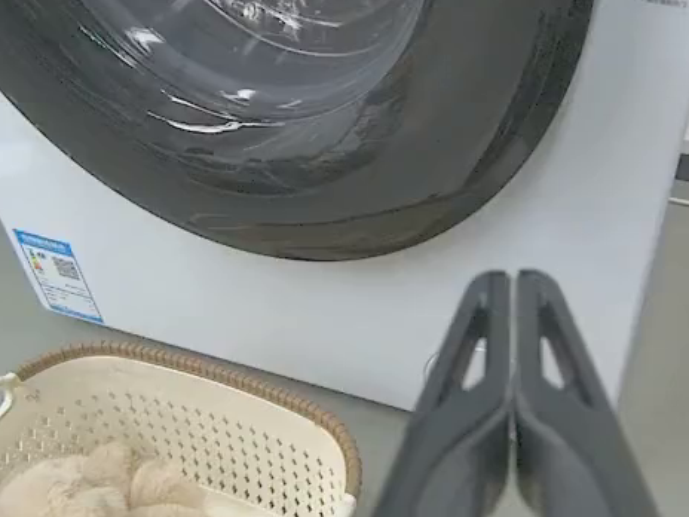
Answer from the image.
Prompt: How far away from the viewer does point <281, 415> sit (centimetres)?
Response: 57.9 cm

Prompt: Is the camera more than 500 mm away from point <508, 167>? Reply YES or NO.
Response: NO

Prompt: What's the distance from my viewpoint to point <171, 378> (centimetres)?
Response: 61.8 cm

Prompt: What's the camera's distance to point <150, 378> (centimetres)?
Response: 62.8 cm

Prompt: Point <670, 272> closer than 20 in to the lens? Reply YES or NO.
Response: NO

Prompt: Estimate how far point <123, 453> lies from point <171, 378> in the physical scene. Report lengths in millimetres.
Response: 88 mm

